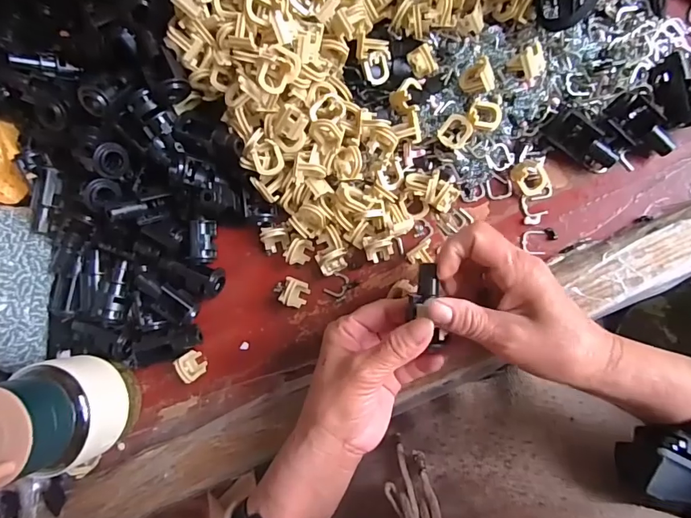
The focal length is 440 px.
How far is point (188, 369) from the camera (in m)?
0.346
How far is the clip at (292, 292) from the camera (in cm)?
35.0
